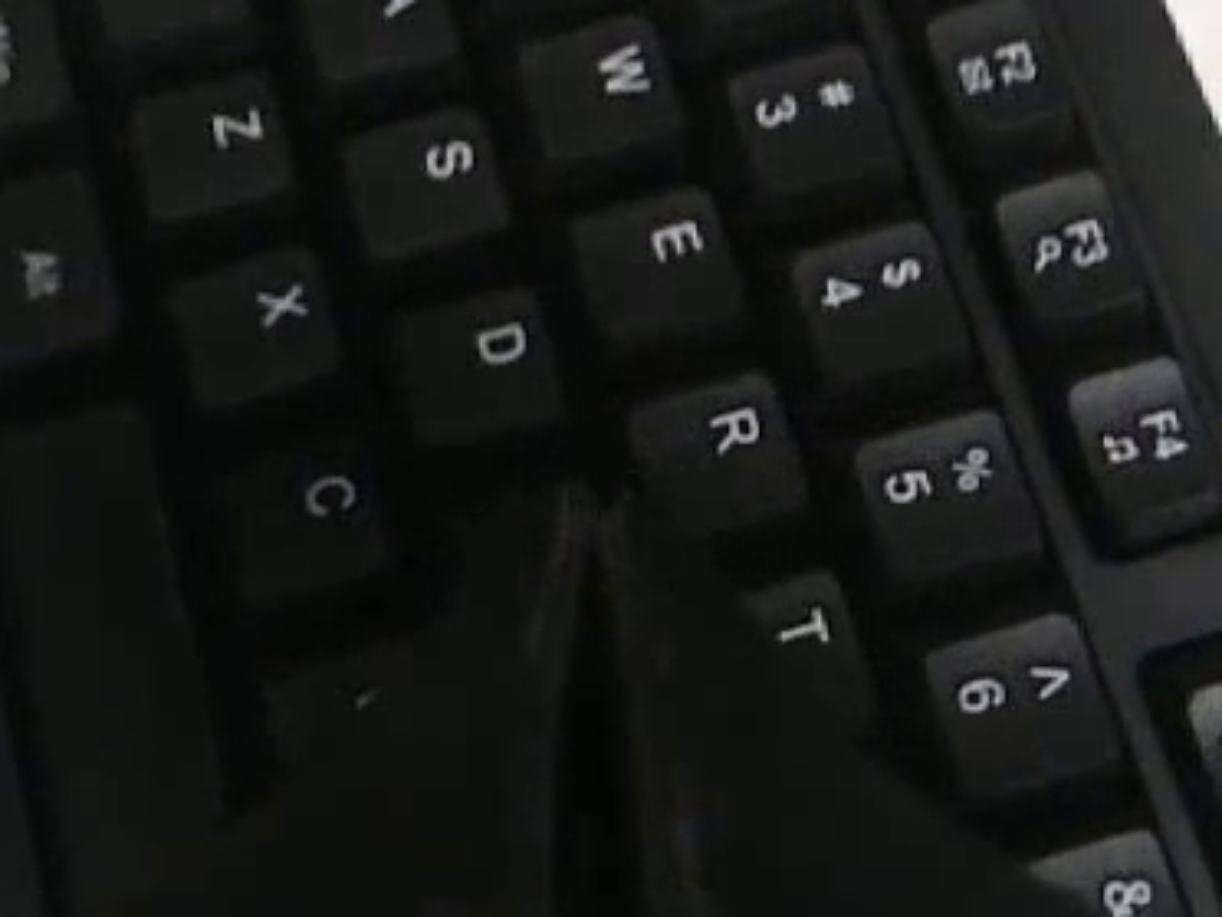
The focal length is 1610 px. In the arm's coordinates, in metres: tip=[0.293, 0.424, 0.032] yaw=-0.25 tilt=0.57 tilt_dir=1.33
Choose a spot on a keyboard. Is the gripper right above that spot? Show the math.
Keyboard: at (349, 77)
Spot straight below the gripper: (581, 683)
Error right in the image ≈ -0.024 m
Error up in the image ≈ 0.057 m
Image right, in the arm's axes = (cos(yaw), sin(yaw)) = (cos(-0.25), sin(-0.25)) = (0.969, -0.247)
Image up, in the arm's axes = (-sin(yaw), cos(yaw)) = (0.247, 0.969)
Move = error right × image right + error up × image up = -0.024 × (0.969, -0.247) + 0.057 × (0.247, 0.969) = (-0.009, 0.061) m
New position = tip + move = (0.293, 0.424) + (-0.009, 0.061) = (0.284, 0.485) m
Length of the move = √((-0.009)² + 0.061²) = 0.062 m
Lined up (within 0.02 m)? 0.062 ≥ 0.02, so no
